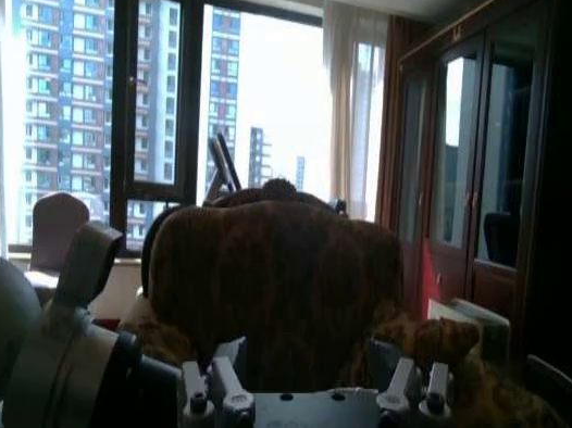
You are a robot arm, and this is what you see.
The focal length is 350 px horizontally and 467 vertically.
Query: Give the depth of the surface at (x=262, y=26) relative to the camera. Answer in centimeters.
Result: 335.1 cm.
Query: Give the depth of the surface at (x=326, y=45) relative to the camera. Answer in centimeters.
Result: 333.6 cm.
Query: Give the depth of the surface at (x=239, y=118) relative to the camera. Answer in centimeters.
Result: 333.7 cm.
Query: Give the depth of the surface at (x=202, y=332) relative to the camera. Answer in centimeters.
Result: 121.1 cm.
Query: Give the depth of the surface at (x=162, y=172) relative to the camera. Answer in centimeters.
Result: 318.4 cm.
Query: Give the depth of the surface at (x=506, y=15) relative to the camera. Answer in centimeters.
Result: 213.9 cm.
